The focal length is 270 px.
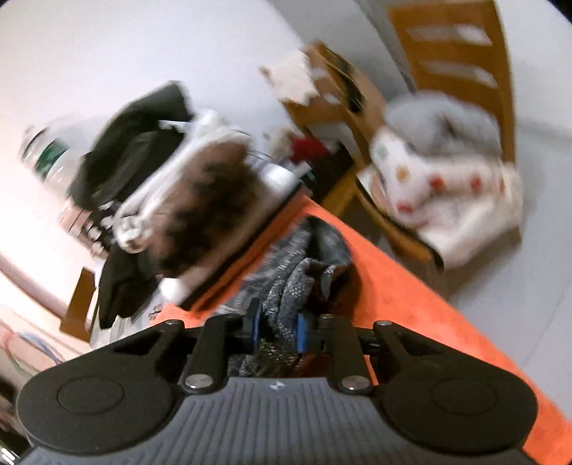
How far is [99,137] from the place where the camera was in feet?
1.35

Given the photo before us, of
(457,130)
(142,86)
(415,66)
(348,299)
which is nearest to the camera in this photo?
(348,299)

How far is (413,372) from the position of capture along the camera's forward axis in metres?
0.06

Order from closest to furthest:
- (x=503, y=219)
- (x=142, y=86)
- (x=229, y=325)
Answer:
1. (x=229, y=325)
2. (x=503, y=219)
3. (x=142, y=86)

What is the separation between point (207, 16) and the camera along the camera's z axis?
0.84 m

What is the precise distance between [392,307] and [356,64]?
1.14 meters

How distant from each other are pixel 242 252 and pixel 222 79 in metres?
1.00

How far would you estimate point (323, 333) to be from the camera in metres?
0.09

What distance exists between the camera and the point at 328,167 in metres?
0.90

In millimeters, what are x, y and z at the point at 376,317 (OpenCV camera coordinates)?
(77, 62, 196)

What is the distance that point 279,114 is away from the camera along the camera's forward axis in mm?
1172

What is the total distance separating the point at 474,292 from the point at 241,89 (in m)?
1.27

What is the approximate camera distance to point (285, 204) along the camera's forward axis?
0.35 meters

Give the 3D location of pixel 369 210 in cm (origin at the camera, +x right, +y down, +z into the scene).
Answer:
(27.9, -9.2, 79.9)

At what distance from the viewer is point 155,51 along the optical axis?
83.5cm

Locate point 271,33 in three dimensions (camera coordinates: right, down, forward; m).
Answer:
(-0.042, -0.979, 0.985)

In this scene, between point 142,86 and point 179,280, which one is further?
point 142,86

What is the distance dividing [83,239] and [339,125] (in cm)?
114.1

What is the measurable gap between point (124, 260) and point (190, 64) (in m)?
0.91

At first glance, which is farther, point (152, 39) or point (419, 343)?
point (152, 39)

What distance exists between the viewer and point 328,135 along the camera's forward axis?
3.624 ft

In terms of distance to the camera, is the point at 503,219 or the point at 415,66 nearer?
the point at 503,219

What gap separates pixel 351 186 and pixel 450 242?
0.44m
